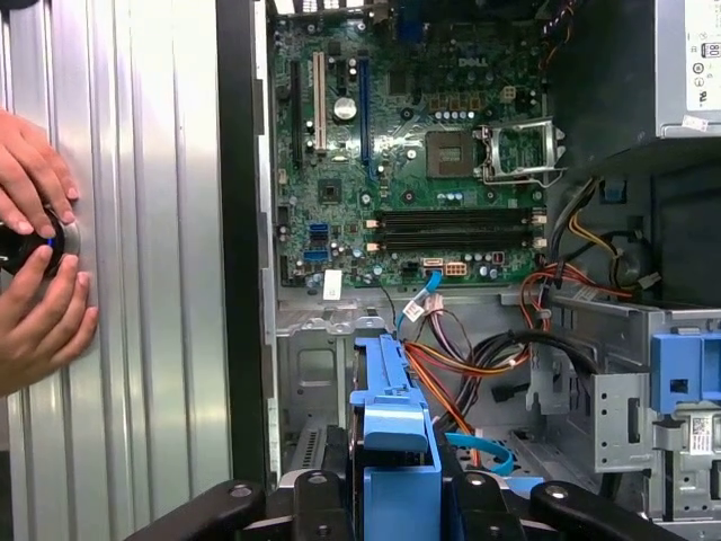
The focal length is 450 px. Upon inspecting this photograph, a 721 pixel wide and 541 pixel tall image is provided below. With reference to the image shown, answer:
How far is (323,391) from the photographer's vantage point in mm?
427

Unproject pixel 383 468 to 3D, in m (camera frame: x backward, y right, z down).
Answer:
(-0.120, 0.006, 0.052)

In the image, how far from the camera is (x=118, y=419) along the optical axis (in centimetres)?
42.9

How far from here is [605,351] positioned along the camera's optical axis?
1.034 ft

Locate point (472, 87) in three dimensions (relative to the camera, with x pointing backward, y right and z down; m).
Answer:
(-0.404, 0.102, -0.172)

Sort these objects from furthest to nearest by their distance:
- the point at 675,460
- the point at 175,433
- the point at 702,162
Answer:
the point at 175,433 > the point at 702,162 > the point at 675,460

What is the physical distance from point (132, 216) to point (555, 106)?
1.322ft

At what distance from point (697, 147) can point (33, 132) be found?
0.533 meters

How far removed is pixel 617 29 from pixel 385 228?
222 mm

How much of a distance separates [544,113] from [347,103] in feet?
0.592

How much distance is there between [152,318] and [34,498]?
0.690 ft

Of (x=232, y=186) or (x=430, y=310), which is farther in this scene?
(x=430, y=310)

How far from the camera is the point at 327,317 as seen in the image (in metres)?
0.327

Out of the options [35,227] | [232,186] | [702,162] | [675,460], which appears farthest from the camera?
[35,227]

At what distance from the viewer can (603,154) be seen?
1.070ft

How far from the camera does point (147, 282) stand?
425 millimetres

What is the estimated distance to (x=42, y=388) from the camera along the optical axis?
425 mm

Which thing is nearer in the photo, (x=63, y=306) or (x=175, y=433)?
(x=63, y=306)

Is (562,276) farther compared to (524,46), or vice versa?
(524,46)

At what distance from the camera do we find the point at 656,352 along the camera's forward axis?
0.862 feet

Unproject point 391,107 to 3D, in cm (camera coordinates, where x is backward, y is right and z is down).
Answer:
(-40.4, 2.8, -15.4)

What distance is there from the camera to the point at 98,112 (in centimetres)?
41.6

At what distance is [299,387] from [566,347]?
0.783 ft
